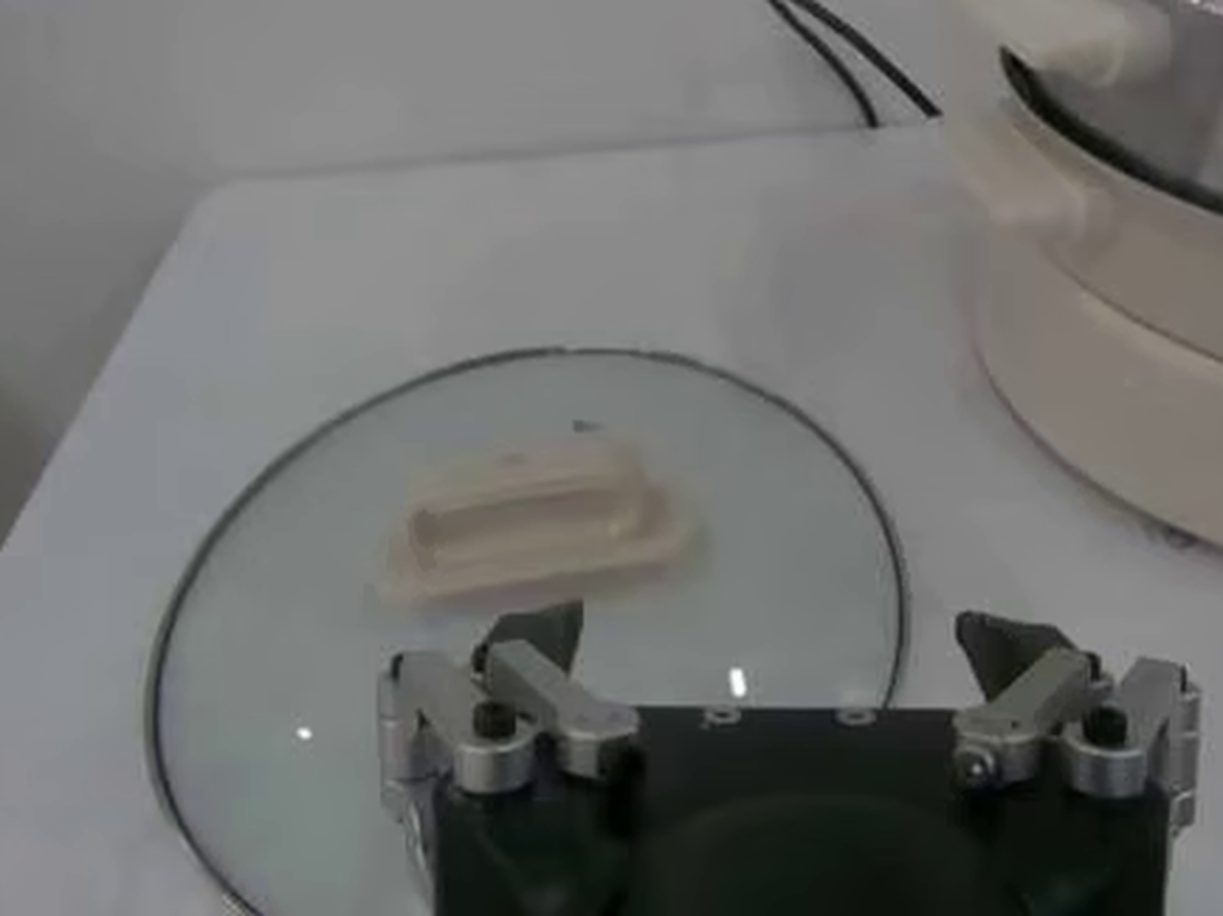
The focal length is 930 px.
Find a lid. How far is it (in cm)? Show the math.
Position in the image: (765, 621)
Edge pixels: (154, 762), (843, 454)
Size in pixels = √((843 − 154)² + (762 − 454)²) = 755 px
Real size ≈ 29.1 cm
Distance = focal length × real size ÷ size in pixels = 930 × 29.1 ÷ 755 = 35.8 cm
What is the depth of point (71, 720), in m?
0.33
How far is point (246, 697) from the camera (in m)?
0.33
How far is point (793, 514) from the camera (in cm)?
39.8
